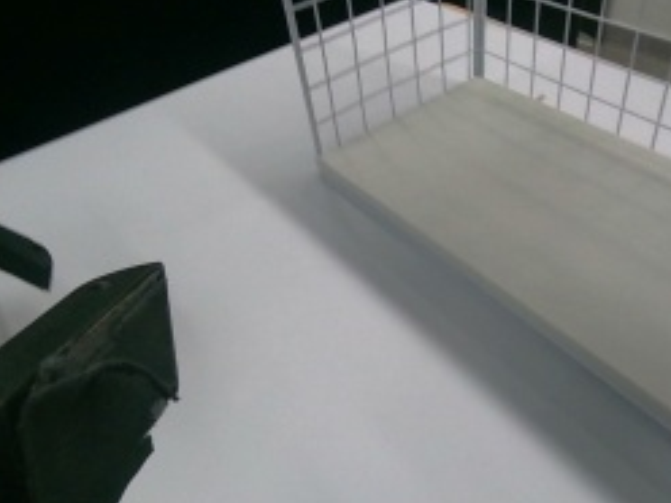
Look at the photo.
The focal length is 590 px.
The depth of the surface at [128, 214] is 41 centimetres.
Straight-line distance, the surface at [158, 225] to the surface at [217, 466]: 18 centimetres.
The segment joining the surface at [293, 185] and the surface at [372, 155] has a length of 6 centimetres.
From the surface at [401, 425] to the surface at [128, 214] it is 25 centimetres.
